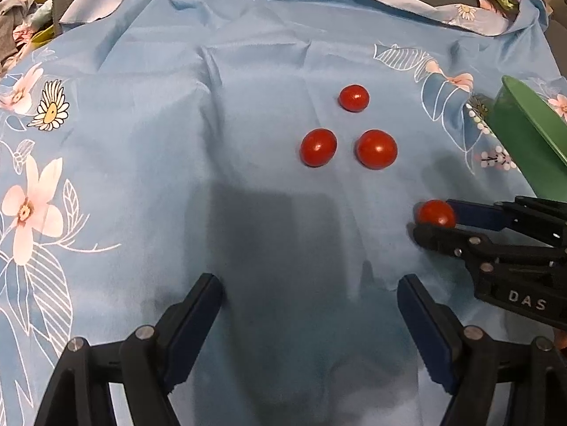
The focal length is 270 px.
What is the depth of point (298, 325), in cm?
13.6
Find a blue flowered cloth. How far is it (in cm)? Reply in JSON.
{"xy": [134, 158], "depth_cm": 16.1}
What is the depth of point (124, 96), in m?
0.17
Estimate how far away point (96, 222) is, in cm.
13.4
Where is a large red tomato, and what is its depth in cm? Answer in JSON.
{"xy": [376, 148], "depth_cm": 19.6}
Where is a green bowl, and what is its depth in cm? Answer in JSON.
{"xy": [539, 142], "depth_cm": 20.2}
